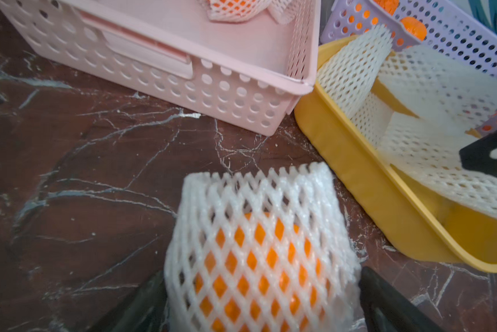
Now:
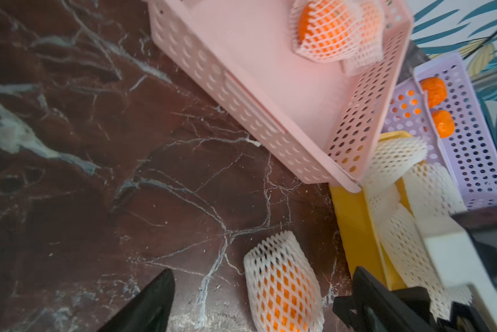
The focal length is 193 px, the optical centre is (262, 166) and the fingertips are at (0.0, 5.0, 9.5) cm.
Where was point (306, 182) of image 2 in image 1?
[269, 133]
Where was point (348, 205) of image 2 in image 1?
[327, 135]
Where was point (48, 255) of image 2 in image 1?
out of view
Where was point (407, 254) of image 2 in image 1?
[424, 157]
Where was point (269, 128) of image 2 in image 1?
[182, 76]
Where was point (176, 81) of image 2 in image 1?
[77, 84]
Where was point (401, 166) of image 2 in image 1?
[369, 67]
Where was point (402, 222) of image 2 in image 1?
[403, 126]
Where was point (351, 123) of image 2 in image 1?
[295, 51]
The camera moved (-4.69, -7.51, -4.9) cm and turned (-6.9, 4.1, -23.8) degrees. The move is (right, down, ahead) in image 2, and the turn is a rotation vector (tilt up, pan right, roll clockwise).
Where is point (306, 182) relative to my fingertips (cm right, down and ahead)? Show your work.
Match in image 1: (269, 133)
Lens distortion: small
With the camera's turn undone = (269, 133) rotated by (6.9, -4.1, 23.8) degrees = (273, 112)
Disparity in y = 112 − 182 = -70 px
Pixels from centre = 112 − 166 = -54 px
Depth = (focal length × move down − pixels from centre × move ahead) / disparity = (193 × (-7.51) − (-54) × (-4.9)) / (-70) = (-1449.43 − 264.6) / (-70) = -1714.03 / (-70) = 24.5 cm
Right of the camera = (x − centre x) × depth / focal length = (306 − 262) × 24.5 / 193 = 5.6 cm
Down from the camera = (y − centre y) × depth / focal length = (182 − 166) × 24.5 / 193 = 2.0 cm
Offset = (right, down, depth) − fingertips = (5.6, 2.0, 24.5) − (0.0, 5.0, 9.5) = (5.6, -3.0, 15.0) cm
Between the fingers? no
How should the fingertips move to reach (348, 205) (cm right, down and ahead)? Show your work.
Match in image 1: (327, 135)
Lens distortion: small
With the camera's turn undone = (327, 135) rotated by (6.9, -4.1, 23.8) degrees = (325, 139)
Disparity in y = 139 − 205 = -66 px
Pixels from centre = 139 − 166 = -27 px
Depth = (focal length × move down − pixels from centre × move ahead) / disparity = (193 × (-7.51) − (-27) × (-4.9)) / (-66) = (-1449.43 − 132.3) / (-66) = -1581.73 / (-66) = 24.0 cm
Right of the camera ≈ 10.7 cm
Down from the camera ≈ 4.5 cm
Offset = (right, down, depth) − fingertips = (10.7, 4.5, 24.0) − (0.0, 5.0, 9.5) = (10.7, -0.5, 14.5) cm
Between the fingers? no
